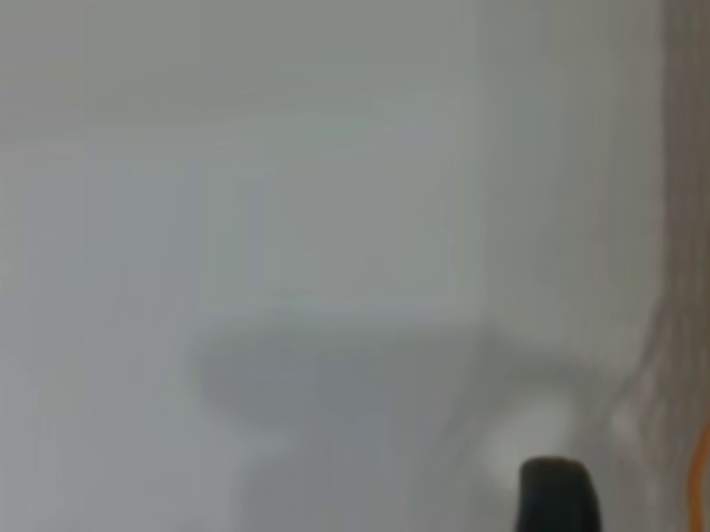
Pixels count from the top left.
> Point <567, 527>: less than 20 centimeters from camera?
yes
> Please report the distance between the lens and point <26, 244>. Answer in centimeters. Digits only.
37
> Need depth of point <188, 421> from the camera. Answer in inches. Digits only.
14
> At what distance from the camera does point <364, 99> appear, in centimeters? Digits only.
38
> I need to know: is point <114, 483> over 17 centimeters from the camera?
yes
